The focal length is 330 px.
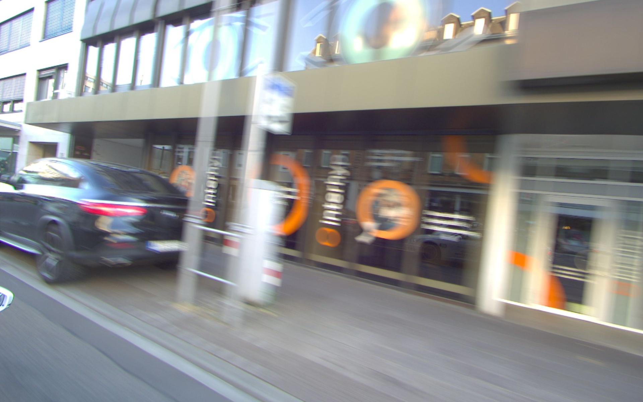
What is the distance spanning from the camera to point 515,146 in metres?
5.53

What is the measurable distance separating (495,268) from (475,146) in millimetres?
2292

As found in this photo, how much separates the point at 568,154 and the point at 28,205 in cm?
929

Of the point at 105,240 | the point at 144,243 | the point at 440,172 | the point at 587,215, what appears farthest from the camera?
the point at 587,215

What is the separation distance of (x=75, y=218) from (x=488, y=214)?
20.1 ft

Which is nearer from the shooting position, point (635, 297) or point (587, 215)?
point (635, 297)

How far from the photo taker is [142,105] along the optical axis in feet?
27.6

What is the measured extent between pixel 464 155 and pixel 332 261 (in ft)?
11.2

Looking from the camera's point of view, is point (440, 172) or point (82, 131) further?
point (82, 131)

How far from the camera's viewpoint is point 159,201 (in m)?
4.67

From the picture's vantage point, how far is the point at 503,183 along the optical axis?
220 inches

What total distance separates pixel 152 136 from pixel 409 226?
29.2 feet

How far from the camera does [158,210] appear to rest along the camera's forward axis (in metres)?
4.68

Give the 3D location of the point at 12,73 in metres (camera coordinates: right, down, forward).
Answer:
(-16.13, -6.82, 17.18)

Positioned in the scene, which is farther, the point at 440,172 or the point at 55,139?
the point at 55,139

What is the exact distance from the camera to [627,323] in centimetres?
580

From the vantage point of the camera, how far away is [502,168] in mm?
5586

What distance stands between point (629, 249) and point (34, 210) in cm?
968

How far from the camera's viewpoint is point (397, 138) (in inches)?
267

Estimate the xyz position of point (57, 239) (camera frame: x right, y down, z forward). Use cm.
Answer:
(-349, 37, 435)

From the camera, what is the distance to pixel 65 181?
182 inches

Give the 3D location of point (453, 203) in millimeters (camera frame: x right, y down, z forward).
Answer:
(6256, -307, 15854)

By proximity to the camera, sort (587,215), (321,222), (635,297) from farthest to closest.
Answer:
(587,215) > (321,222) > (635,297)
